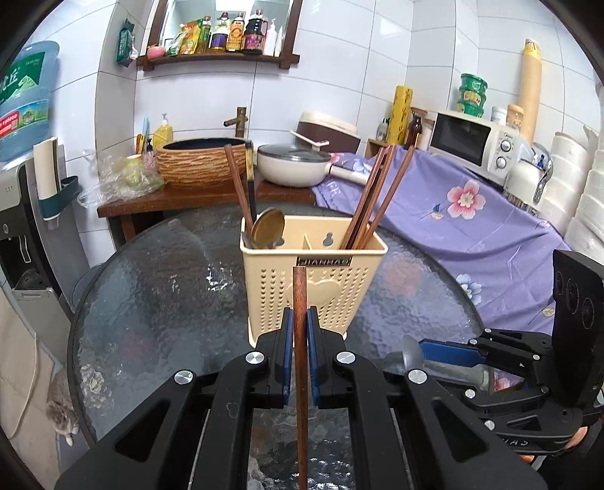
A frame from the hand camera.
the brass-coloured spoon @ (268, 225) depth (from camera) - 23.1 cm
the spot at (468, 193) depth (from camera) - 68.1 cm
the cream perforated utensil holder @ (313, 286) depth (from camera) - 22.7 cm
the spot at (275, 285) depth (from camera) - 22.0 cm
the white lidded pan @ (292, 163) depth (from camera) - 73.7 cm
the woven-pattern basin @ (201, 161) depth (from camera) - 64.4 cm
